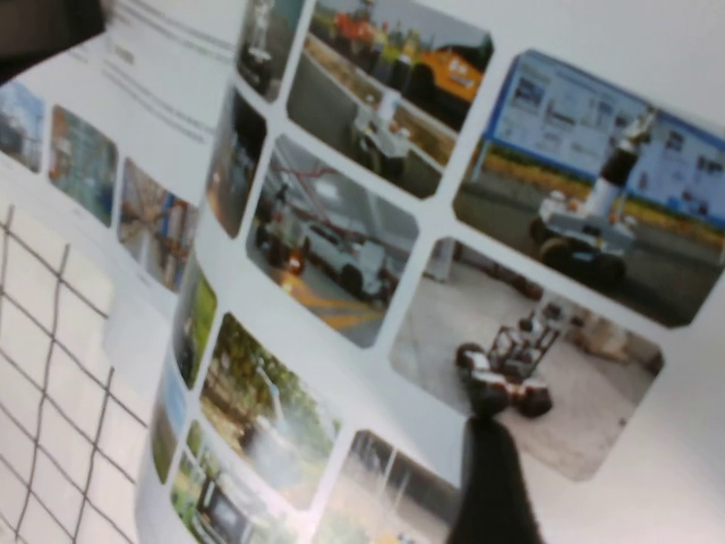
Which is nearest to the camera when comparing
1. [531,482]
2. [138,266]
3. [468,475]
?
[468,475]

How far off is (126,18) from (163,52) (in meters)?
0.023

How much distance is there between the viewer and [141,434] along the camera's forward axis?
1.148 feet

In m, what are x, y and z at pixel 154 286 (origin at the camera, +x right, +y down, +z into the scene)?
(-0.090, 0.000, 0.304)

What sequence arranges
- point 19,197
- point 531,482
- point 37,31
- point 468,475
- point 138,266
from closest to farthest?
point 468,475 → point 531,482 → point 37,31 → point 138,266 → point 19,197

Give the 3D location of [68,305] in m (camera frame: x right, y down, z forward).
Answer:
(-0.151, 0.010, 0.360)

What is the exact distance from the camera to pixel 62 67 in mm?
304

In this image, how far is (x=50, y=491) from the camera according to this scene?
420 millimetres

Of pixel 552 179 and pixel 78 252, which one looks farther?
pixel 78 252

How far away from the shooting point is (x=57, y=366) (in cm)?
38.2

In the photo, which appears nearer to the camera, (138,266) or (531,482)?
(531,482)

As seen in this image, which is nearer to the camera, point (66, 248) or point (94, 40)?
point (94, 40)

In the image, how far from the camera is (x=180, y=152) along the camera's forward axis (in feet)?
0.885

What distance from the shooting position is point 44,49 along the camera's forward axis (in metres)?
0.264

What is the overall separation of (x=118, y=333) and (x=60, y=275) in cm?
5.3

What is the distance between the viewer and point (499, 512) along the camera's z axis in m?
0.086

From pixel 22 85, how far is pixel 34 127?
0.065 feet

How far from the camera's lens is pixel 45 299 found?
0.371m

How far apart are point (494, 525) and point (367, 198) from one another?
0.063 metres

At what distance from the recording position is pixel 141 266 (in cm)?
30.8

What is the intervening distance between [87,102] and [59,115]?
27 mm

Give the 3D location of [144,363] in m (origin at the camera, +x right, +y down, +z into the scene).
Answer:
(-0.101, 0.036, 0.325)
